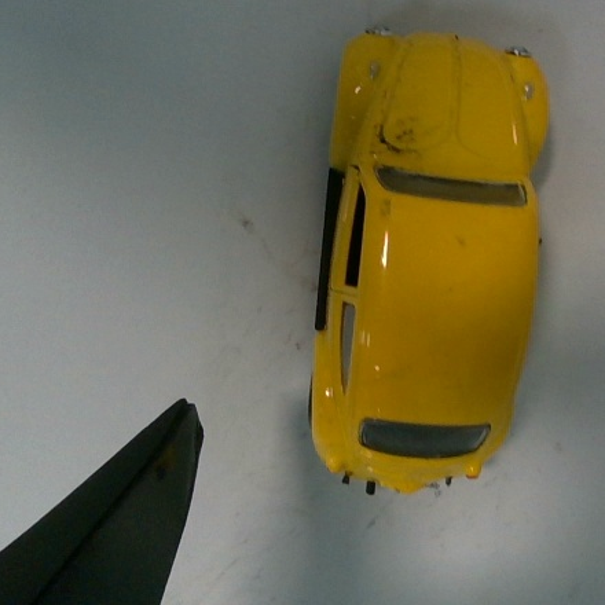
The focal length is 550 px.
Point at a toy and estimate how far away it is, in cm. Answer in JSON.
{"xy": [433, 255], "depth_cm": 9.8}
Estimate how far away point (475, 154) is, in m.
0.105
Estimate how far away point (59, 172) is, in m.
0.128
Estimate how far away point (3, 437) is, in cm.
12.9
